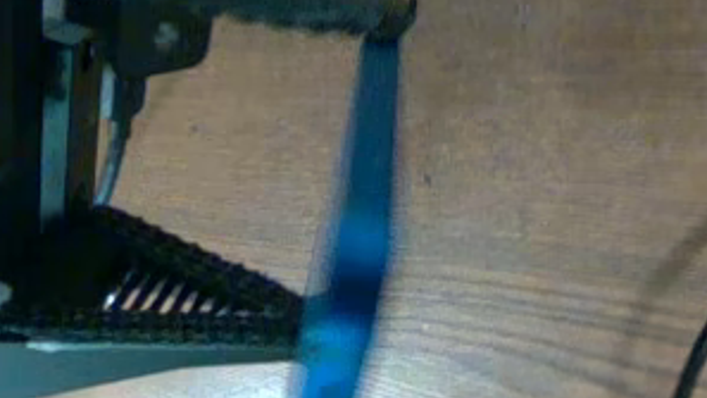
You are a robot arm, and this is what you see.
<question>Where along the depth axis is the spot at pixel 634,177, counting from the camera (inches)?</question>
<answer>~9.7 inches</answer>
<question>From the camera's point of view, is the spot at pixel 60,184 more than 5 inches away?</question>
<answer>yes</answer>
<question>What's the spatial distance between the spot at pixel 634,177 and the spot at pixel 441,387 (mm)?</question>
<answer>~104 millimetres</answer>
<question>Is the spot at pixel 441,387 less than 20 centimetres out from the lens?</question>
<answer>no</answer>
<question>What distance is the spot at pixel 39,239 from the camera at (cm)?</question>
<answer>~20.4 centimetres</answer>
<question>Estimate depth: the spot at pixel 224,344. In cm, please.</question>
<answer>~17.9 centimetres</answer>
